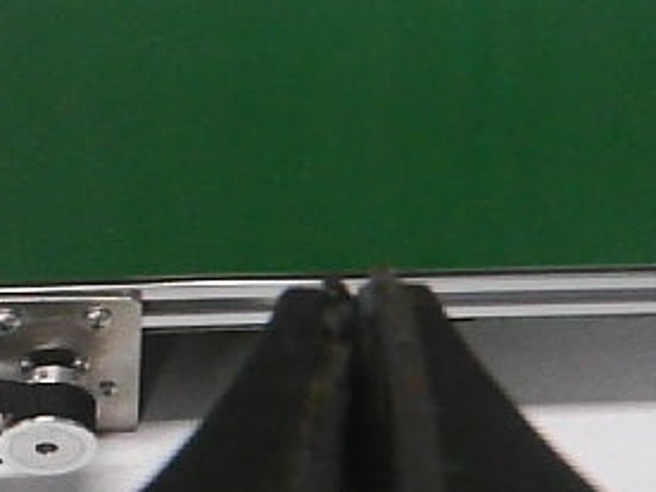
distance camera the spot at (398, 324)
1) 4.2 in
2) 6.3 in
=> 1
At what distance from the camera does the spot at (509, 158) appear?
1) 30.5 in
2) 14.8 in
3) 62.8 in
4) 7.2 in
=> 2
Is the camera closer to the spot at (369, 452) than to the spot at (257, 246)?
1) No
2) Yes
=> 2
